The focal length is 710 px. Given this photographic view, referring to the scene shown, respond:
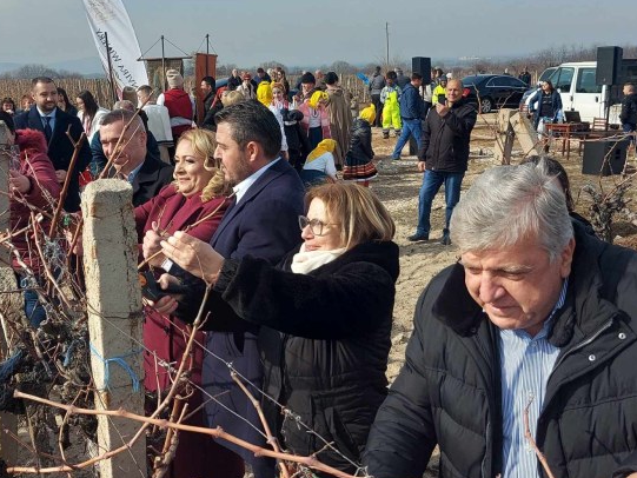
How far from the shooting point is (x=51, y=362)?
9.19 feet

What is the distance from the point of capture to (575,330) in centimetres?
158

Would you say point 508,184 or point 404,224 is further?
point 404,224

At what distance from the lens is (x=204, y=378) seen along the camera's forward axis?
2.84m

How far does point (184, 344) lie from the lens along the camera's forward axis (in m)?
2.89

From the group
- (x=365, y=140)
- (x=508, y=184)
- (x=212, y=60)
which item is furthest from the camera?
(x=212, y=60)

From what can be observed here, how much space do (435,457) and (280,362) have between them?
1808 millimetres

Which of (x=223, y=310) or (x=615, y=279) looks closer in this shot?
(x=615, y=279)

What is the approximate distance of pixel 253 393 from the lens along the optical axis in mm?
2655

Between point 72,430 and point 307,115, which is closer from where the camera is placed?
point 72,430

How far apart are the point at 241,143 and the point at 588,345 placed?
1652 mm

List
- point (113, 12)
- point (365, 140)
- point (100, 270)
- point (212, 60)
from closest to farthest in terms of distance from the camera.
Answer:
point (100, 270)
point (365, 140)
point (113, 12)
point (212, 60)

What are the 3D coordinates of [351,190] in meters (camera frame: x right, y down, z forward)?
(0.11, -0.17, 2.43)

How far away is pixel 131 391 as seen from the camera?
6.47 feet

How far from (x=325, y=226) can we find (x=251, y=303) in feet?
1.34

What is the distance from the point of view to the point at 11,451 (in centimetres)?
363

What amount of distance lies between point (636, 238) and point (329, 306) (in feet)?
23.0

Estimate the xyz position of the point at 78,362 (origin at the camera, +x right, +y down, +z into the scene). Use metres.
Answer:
(-0.85, 0.44, 2.52)

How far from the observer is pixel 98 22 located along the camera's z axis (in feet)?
36.2

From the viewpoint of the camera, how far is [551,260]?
61.8 inches

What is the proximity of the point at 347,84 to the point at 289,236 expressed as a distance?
2823 centimetres

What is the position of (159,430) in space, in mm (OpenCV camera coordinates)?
(-523, 629, 2342)

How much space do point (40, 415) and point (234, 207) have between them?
1.15m
